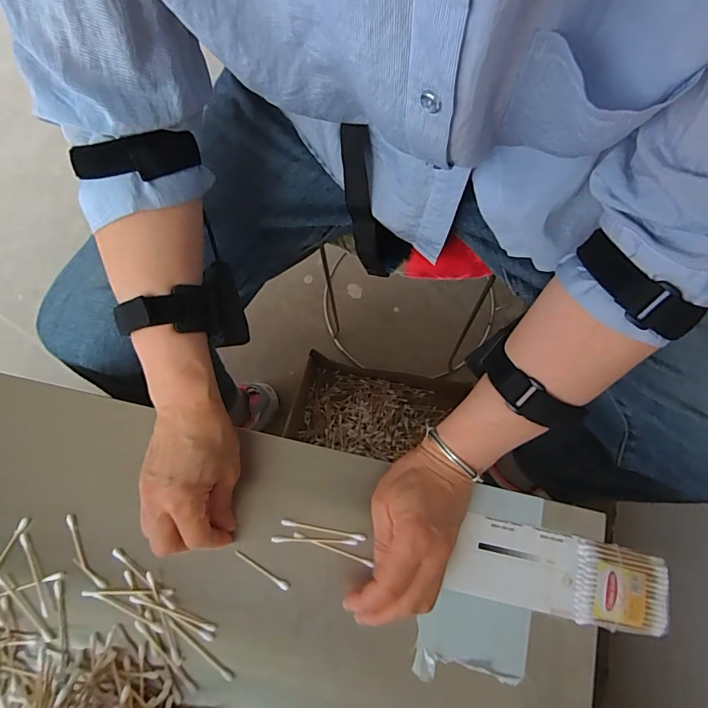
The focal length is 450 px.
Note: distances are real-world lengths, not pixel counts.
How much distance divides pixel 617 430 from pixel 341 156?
38.0 centimetres

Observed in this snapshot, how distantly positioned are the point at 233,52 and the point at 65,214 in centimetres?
98.4

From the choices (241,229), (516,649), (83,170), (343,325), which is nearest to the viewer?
(83,170)

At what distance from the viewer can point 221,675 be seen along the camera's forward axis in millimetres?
352

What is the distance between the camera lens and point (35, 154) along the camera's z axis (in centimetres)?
105.1

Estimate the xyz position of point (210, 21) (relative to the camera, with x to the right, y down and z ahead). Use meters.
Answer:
(-0.074, -0.171, 0.231)

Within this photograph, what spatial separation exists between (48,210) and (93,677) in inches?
40.12

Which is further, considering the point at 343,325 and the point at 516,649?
the point at 343,325

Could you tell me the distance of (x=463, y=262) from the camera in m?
0.49

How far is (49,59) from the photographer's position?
0.822ft

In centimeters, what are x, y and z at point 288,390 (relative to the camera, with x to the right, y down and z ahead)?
(-13.1, 7.3, 89.1)

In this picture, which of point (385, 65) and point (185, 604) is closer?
point (385, 65)

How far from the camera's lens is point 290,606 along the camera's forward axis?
367mm

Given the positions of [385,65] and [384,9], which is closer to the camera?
[384,9]

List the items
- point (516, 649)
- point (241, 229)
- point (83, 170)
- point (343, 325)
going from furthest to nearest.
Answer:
point (343, 325) > point (241, 229) > point (516, 649) > point (83, 170)

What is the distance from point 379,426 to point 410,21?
708 mm

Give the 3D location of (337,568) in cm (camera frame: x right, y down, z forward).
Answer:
(-1.4, 17.9, 37.4)

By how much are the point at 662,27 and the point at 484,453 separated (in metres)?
0.26

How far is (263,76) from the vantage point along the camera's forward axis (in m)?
0.27

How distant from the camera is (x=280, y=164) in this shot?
42.2cm

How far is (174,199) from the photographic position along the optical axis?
0.32 metres

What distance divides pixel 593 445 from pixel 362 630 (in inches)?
12.27

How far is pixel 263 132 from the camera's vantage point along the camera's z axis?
42.0 centimetres
